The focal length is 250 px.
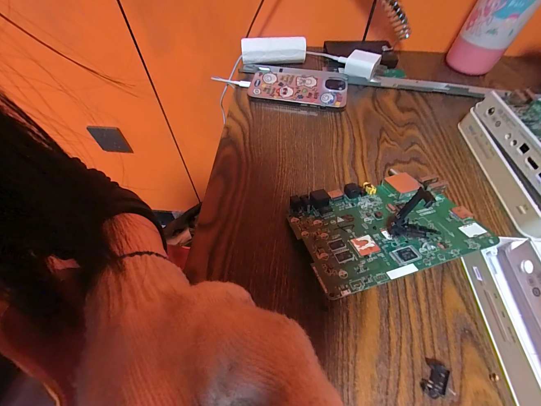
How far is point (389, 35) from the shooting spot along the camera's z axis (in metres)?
0.400

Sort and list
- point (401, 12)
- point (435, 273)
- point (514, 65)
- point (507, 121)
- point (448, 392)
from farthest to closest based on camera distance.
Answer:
point (514, 65)
point (401, 12)
point (507, 121)
point (435, 273)
point (448, 392)

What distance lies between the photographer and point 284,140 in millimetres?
319

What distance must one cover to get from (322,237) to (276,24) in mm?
417

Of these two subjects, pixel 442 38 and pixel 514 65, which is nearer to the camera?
pixel 514 65

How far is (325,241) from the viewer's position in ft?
0.743

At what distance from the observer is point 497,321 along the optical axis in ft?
0.631

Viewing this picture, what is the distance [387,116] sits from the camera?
1.121ft

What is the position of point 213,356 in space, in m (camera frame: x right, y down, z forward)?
(-0.018, 0.048, 0.079)

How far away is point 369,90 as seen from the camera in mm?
375

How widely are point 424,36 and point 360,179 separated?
14.66 inches

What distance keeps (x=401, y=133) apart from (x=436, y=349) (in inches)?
9.67

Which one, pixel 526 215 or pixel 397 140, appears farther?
pixel 397 140

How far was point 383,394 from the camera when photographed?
0.589 feet

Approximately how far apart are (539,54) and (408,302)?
0.468 meters

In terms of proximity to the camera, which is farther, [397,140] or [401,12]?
[401,12]

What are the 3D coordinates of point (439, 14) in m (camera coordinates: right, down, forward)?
(0.284, -0.318, 0.416)

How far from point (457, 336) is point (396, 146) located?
8.31 inches

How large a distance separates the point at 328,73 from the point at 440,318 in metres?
0.349

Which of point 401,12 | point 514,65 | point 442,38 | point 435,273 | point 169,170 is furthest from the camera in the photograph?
point 169,170

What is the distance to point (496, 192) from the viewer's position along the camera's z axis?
0.275 meters

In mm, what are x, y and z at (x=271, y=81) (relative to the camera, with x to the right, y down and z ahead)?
(2, -181, 368)

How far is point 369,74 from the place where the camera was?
1.193 feet
